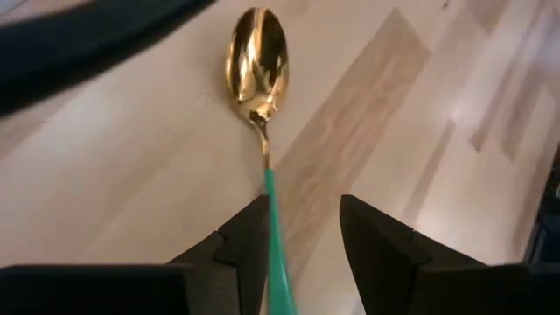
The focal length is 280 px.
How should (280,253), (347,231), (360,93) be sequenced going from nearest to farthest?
(347,231), (280,253), (360,93)

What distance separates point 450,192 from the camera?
20.5 cm

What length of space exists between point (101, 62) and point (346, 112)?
12.8 centimetres

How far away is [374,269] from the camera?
0.077 m

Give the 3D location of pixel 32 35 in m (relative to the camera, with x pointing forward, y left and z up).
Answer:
(0.113, 0.100, 0.050)

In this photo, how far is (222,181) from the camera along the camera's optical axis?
13.9 centimetres

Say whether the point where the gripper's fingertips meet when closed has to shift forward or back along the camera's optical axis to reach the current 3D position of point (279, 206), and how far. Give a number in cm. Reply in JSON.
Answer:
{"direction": "forward", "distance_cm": 3.7}

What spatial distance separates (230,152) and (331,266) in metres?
0.084

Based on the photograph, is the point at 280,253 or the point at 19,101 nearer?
the point at 19,101

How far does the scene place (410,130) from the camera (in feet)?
0.635

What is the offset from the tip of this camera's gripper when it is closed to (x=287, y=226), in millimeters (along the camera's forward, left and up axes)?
(38, 7, -15)

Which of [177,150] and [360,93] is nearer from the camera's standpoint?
[177,150]

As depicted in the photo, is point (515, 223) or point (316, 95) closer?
point (316, 95)

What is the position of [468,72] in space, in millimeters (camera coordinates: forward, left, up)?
(234, -156, 74)

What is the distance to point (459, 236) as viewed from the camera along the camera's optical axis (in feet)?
0.670

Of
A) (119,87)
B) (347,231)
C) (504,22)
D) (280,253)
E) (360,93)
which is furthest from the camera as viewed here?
(504,22)

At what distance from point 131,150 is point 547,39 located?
431 millimetres

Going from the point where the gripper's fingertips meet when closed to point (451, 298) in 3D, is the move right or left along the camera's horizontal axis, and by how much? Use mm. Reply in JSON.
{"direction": "right", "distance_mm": 19}

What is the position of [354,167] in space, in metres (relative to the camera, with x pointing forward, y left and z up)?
(0.170, -0.044, -0.004)

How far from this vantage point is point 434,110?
0.679 ft

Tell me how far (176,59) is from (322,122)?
83 millimetres

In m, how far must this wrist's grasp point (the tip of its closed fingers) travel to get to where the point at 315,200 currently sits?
0.047

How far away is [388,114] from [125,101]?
0.498 feet

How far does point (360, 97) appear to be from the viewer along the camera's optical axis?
17.7 centimetres

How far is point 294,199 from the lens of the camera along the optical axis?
0.495ft

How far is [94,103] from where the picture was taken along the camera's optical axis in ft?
0.387
